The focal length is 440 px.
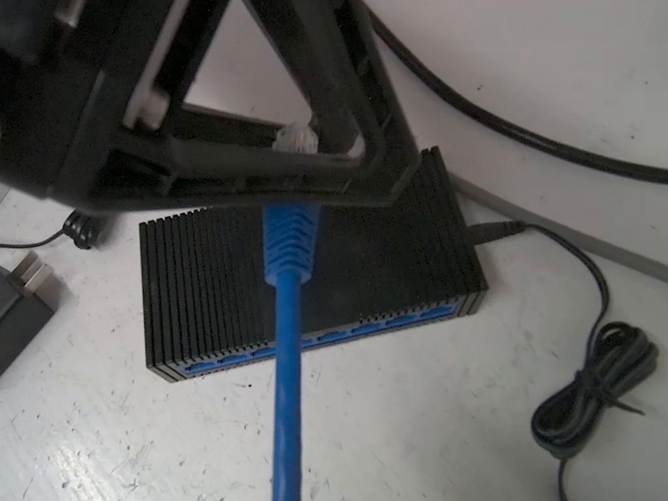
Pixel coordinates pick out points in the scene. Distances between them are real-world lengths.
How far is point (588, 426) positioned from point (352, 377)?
0.09 meters

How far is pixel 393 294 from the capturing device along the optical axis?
0.18 metres

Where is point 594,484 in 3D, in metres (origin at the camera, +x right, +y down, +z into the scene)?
(0.096, 0.083, 0.172)

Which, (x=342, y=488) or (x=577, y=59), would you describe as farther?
(x=577, y=59)

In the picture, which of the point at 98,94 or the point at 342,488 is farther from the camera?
the point at 342,488

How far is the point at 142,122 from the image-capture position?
73 mm

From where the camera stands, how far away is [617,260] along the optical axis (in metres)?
0.21

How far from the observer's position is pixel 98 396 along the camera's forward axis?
19.3 cm

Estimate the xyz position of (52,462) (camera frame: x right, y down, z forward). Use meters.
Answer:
(-0.128, 0.090, 0.182)

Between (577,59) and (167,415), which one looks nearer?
(167,415)

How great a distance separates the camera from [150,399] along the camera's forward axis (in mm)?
192

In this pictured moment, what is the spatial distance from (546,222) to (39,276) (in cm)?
24.6

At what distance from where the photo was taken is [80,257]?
22.4cm

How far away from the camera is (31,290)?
0.21 meters

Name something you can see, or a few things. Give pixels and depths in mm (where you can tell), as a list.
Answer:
- switch (202, 283): 186 mm
- blue Ethernet cable (286, 422)

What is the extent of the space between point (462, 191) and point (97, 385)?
0.20 meters

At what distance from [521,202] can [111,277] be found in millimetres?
205

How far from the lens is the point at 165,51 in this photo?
72mm
